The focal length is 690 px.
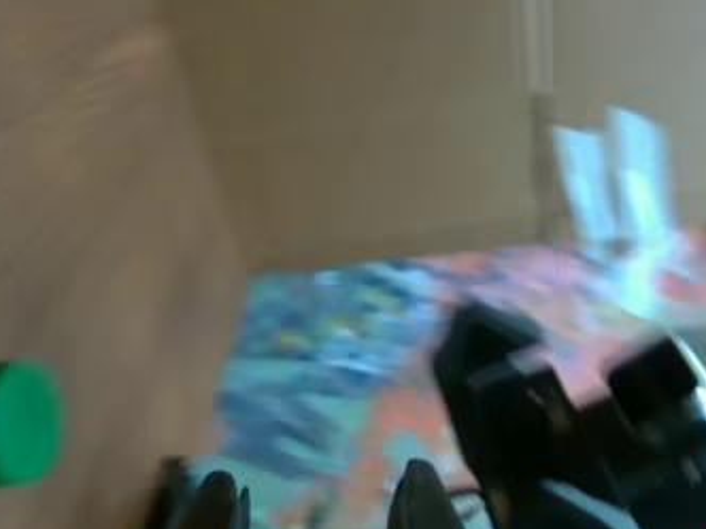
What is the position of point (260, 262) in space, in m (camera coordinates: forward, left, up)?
(1.035, 0.141, 0.003)

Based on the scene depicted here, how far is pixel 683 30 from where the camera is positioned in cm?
86.7

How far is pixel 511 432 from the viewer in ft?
1.311

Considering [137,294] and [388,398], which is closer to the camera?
[137,294]

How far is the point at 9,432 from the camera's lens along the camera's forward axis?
0.337 metres

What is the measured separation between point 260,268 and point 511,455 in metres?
0.699

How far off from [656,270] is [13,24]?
92.2 centimetres

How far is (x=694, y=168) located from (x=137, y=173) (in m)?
0.736

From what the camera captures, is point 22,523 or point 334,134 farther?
point 334,134

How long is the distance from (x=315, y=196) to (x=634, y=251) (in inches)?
18.56

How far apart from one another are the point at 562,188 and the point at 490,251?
13.4 centimetres

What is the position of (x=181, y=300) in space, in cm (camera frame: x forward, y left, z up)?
(77.4, 19.6, -4.1)

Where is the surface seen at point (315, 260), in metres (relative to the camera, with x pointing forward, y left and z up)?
(1.035, 0.058, 0.006)

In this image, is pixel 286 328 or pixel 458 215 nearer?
pixel 458 215

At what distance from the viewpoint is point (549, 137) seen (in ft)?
3.077

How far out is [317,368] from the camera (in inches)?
42.74

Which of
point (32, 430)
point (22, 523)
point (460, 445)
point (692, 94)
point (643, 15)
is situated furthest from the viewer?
point (692, 94)

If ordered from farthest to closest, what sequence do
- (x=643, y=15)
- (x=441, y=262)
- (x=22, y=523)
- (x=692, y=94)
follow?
(x=441, y=262) > (x=692, y=94) > (x=643, y=15) > (x=22, y=523)

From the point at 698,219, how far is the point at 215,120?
691 millimetres

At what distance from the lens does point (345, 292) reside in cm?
106.3

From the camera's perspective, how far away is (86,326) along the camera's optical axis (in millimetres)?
569

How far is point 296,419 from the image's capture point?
3.597 feet

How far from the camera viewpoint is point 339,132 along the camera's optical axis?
0.927 meters
